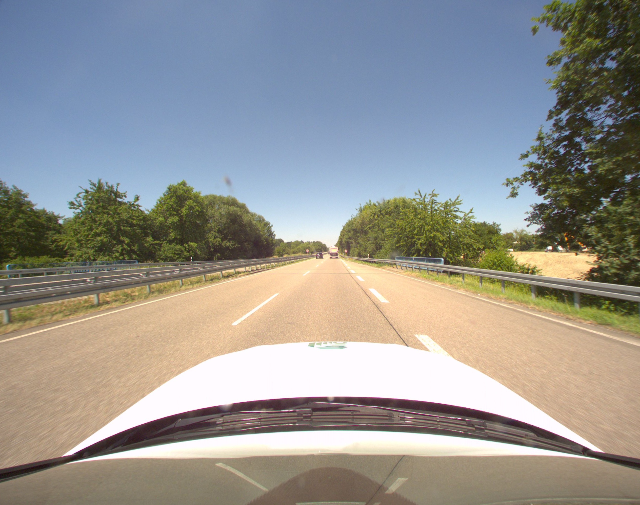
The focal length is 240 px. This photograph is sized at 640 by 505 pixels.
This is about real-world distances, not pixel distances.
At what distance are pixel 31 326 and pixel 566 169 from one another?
16672mm

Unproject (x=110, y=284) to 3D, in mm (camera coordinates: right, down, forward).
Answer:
(-6697, 1032, 7480)

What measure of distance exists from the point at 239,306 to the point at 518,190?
39.4ft

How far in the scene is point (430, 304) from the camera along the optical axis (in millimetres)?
7165

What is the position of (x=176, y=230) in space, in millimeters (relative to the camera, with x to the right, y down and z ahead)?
(-22293, -3036, 36021)

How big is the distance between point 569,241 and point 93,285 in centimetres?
1652

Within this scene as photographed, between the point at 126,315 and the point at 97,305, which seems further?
the point at 97,305

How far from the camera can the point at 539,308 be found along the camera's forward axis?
6540 mm

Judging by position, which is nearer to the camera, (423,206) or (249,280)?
(249,280)

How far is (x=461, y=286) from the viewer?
10525mm

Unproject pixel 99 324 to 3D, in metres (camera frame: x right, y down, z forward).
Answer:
(-5.03, 1.61, 5.35)

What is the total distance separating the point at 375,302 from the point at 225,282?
355 inches

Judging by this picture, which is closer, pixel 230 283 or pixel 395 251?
pixel 230 283

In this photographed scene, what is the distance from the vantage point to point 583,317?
18.0 feet

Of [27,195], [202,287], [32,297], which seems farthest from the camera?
[27,195]

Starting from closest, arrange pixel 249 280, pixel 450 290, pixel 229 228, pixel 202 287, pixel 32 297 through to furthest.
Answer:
pixel 32 297
pixel 450 290
pixel 202 287
pixel 249 280
pixel 229 228

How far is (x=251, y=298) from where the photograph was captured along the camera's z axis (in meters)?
8.33

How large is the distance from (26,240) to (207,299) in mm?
48397

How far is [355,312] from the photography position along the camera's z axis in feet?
20.5

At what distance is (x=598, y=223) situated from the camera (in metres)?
7.40

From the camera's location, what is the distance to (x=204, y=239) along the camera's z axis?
4184 centimetres

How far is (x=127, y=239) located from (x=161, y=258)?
14.8 ft

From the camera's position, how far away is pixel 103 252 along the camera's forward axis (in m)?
28.6
